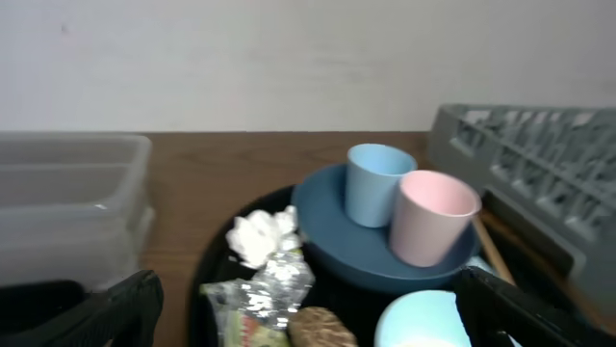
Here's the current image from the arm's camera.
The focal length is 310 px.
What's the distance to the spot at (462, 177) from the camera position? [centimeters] 49.2
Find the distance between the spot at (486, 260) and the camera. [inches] 13.3
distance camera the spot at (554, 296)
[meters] 0.307
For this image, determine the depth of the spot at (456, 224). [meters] 0.284
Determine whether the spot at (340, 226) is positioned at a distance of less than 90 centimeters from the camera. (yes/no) Yes.
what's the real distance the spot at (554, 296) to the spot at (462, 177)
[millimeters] 218
